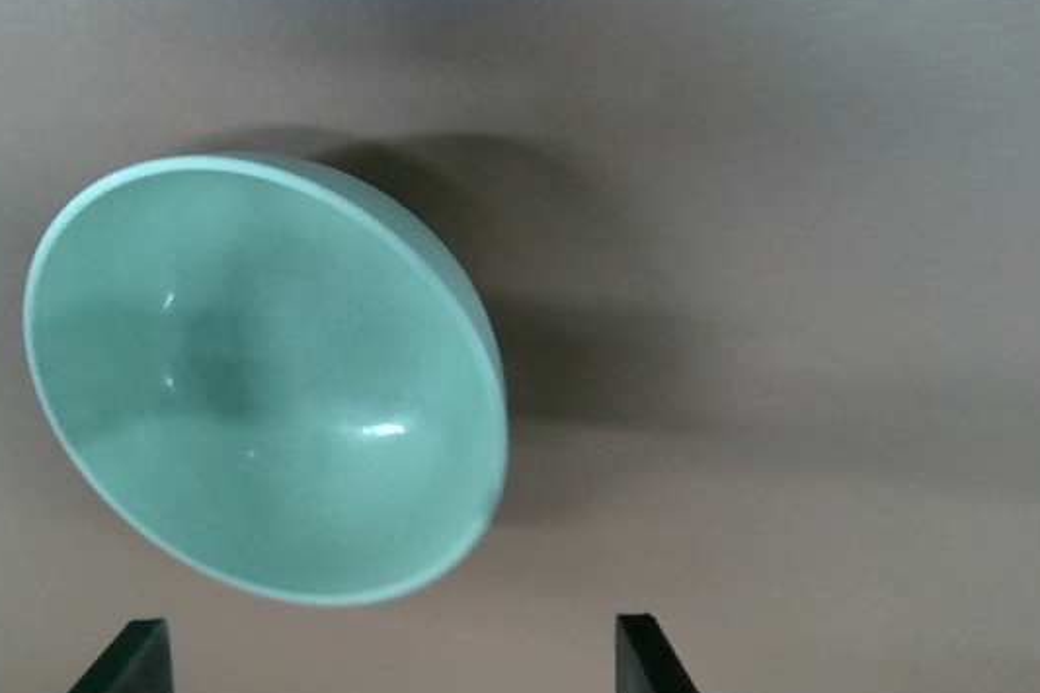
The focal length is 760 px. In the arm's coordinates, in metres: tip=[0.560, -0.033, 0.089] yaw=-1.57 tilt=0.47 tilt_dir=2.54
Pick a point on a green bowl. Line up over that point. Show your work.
Green bowl: pixel (266, 366)
Going straight down, the gripper lands at: (469, 450)
Error right in the picture ≈ -0.076 m
Error up in the picture ≈ 0.005 m
Picture right, in the arm's axes = (cos(yaw), sin(yaw)) = (cos(-1.57), sin(-1.57)) = (0.001, -1.000)
Picture up, in the arm's axes = (-sin(yaw), cos(yaw)) = (1.000, 0.001)
Move = error right × picture right + error up × picture up = -0.076 × (0.001, -1.000) + 0.005 × (1.000, 0.001) = (0.005, 0.076) m
New position = tip + move = (0.560, -0.033) + (0.005, 0.076) = (0.565, 0.043) m
Length of the move = √(0.005² + 0.076²) = 0.076 m
Already lined up (within 0.02 m)? 0.076 ≥ 0.02, so no
